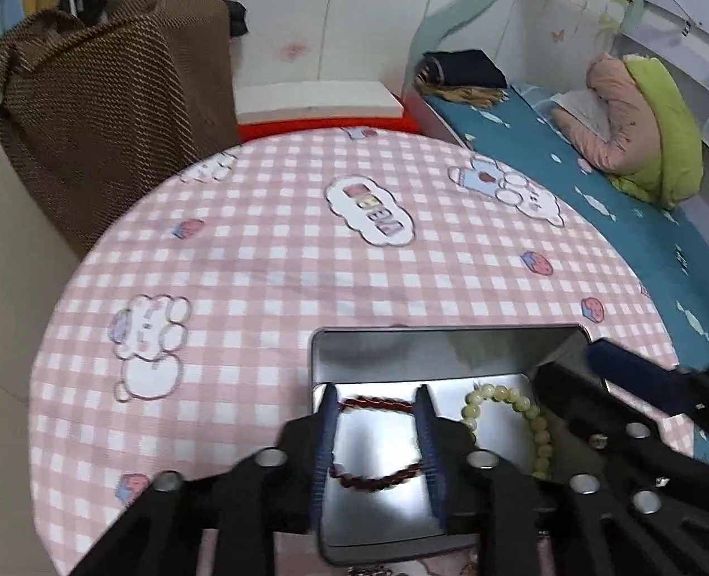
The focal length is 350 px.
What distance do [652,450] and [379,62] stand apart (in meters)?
1.548

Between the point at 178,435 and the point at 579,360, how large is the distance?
23.0cm

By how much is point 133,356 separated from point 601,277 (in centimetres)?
40.6

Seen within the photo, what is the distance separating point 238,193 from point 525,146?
42.78 inches

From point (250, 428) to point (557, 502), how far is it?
0.528ft

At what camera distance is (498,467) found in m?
0.069

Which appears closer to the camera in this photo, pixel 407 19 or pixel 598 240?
pixel 598 240

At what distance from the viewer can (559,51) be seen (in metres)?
1.195

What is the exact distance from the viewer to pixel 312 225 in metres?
0.274

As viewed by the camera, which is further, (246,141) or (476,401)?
(246,141)

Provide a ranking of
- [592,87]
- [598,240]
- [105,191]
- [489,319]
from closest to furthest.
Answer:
1. [489,319]
2. [598,240]
3. [105,191]
4. [592,87]

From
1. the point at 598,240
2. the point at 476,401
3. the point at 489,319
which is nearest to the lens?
the point at 476,401

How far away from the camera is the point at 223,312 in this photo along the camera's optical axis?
8.59 inches

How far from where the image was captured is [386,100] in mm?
1167

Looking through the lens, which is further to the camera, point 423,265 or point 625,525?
point 423,265

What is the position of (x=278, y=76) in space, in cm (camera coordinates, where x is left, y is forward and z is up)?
(32.5, 120.0, 87.1)

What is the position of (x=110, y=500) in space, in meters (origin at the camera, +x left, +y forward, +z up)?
(0.146, 0.133, -0.119)

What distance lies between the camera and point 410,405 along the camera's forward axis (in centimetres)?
18.7

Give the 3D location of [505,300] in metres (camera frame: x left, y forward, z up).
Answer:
(-0.116, 0.248, -0.008)

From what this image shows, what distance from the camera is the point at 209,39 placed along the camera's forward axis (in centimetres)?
63.3

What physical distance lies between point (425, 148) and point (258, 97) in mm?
1035

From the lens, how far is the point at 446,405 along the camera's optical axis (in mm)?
191

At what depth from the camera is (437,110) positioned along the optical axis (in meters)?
1.123
